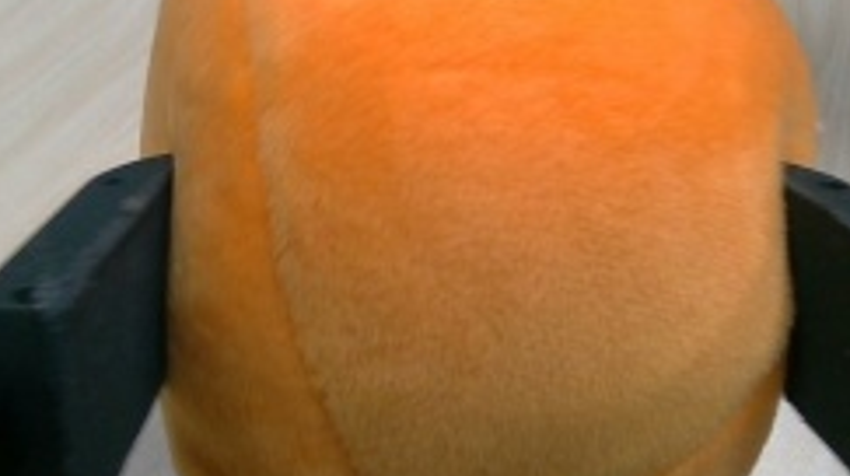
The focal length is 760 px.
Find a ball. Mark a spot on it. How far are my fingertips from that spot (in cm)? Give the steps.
Where the fingertips would meet: at (456, 201), depth ≈ 11.4 cm
Ball: at (473, 187), depth ≈ 6.9 cm
Forward = object depth − fingertip depth = 6.9 − 11.4 = -4.5 cm
Right of the fingertips ≈ -0.2 cm
Down from the fingertips ≈ -0.4 cm
Distance = √(forward² + right² + down²) = √((-4.5)² + (-0.2)² + (-0.4)²) = 4.5 cm
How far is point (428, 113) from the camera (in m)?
0.07
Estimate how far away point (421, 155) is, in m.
0.07
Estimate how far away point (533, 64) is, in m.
0.07
